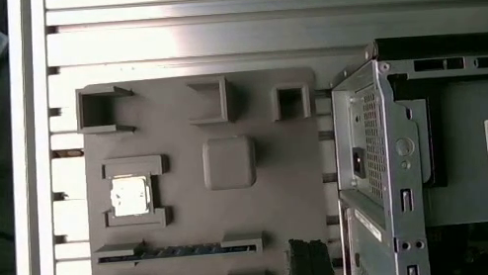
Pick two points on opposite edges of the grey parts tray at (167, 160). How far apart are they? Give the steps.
Actual size ≈ 21.7 cm
Edge pixels: (88, 198), (321, 176)
Size in the image = √((321 - 88)² + (198 - 176)²) = 234 px
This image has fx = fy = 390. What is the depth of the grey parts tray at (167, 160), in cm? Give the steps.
Depth = focal length · actual size / size in the image = 390 · 21.7 / 234 = 36.2 cm
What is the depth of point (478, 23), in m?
0.381
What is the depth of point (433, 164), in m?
0.201
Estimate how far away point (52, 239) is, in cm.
36.4
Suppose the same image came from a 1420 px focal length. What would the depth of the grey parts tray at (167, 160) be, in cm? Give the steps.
Depth = focal length · actual size / size in the image = 1420 · 21.7 / 234 = 131.7 cm
